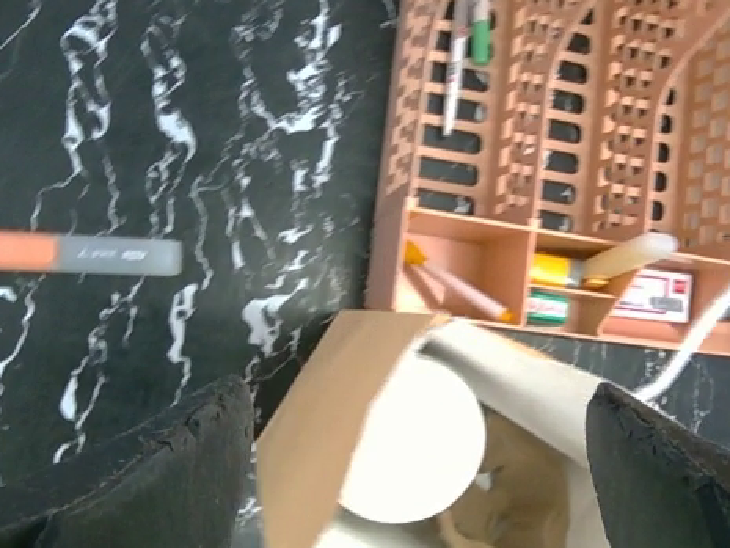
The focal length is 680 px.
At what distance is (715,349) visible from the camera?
1.743 feet

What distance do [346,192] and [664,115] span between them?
0.899 ft

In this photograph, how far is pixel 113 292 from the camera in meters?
0.456

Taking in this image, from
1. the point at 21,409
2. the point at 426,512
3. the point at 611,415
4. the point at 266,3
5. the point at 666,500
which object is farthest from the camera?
the point at 266,3

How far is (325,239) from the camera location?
483 mm

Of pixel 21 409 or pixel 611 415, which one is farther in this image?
pixel 21 409

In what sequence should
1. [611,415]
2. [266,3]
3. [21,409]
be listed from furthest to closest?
1. [266,3]
2. [21,409]
3. [611,415]

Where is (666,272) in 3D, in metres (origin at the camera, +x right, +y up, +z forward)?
(0.223, 0.001, 0.485)

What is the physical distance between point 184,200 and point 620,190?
12.84 inches

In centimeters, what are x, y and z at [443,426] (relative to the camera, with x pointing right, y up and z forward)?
(4.2, -8.0, 35.1)

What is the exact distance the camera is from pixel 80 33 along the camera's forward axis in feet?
1.512

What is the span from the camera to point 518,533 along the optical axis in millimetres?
459

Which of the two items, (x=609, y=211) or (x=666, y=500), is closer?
(x=666, y=500)

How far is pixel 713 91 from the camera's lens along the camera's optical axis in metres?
0.505

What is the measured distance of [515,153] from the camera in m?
0.498

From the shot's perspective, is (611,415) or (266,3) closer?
(611,415)

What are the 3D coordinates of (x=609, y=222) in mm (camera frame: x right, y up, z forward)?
(189, 40, 511)

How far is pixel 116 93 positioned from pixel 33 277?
13.0cm

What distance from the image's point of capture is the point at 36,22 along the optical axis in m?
0.456

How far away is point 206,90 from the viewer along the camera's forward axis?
473mm

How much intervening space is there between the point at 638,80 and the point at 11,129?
1.475 ft

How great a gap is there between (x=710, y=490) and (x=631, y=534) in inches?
1.41

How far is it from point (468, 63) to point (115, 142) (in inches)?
9.92
